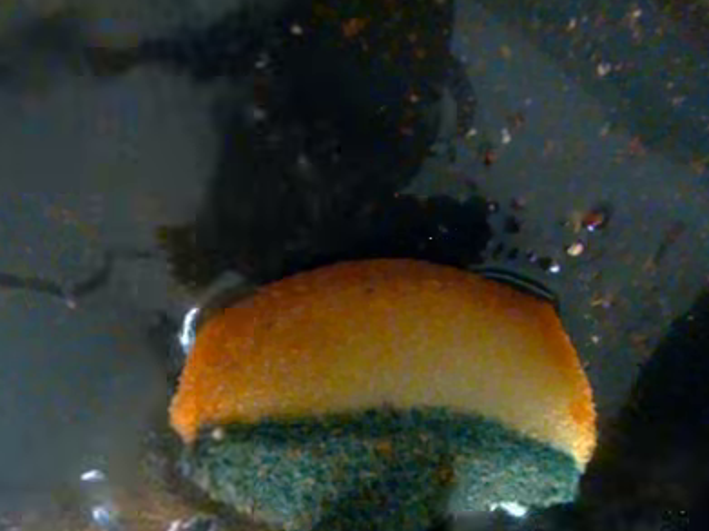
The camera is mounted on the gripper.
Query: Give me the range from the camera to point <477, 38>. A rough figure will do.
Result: 8 cm.
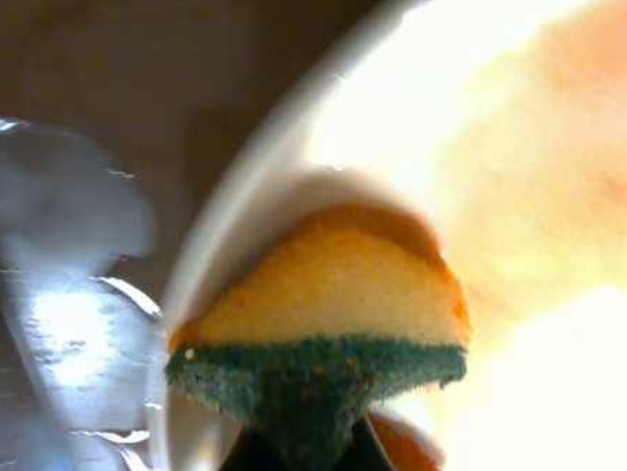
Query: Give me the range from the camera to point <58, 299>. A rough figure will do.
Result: 10 cm.
